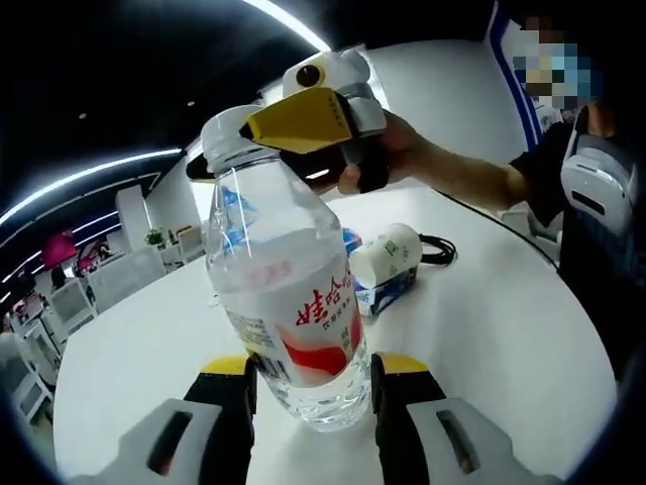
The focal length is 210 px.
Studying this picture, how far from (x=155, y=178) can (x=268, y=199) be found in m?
6.819

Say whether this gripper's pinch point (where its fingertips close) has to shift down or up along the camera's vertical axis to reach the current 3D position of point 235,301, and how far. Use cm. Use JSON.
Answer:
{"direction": "up", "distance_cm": 3.4}

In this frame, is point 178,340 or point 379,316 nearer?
point 379,316

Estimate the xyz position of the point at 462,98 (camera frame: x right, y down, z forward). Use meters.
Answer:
(1.507, -1.666, 1.419)

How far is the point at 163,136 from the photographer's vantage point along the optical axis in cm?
285.7

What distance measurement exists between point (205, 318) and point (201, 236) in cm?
305.1

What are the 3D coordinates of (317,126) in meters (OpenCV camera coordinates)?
(-0.001, -0.058, 0.084)

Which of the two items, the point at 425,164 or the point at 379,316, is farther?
the point at 379,316

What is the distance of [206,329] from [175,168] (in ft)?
18.618

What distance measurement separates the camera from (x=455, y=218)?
52.2cm

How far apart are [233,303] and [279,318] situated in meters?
0.018

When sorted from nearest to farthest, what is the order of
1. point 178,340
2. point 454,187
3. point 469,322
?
point 469,322 < point 454,187 < point 178,340

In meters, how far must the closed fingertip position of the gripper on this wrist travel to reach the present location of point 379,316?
0.134

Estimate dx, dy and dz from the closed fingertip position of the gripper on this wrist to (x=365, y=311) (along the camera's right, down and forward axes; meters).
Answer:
(0.053, 0.012, 0.106)

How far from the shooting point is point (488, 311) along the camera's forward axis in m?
0.177

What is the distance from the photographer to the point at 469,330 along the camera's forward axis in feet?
0.544

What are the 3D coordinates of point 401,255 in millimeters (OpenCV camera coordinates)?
(102, -1, 258)

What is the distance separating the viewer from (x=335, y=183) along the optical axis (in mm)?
199

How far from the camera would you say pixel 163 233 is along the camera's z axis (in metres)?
2.837

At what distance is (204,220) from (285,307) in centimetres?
493.0

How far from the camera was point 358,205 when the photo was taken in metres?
1.161

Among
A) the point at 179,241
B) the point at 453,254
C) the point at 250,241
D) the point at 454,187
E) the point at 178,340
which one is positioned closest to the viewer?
the point at 250,241

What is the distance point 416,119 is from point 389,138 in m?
2.331

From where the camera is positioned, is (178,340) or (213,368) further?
(178,340)

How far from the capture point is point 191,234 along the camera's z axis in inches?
106.75

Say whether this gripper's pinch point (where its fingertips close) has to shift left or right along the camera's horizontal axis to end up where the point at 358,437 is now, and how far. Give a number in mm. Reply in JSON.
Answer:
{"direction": "right", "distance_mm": 29}

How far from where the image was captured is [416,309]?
228 millimetres
